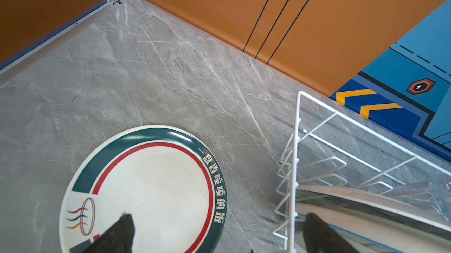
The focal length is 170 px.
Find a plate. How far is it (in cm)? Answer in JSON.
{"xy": [151, 174], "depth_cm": 23.2}
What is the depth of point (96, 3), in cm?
40.1
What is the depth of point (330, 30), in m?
0.38
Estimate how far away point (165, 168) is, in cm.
24.2
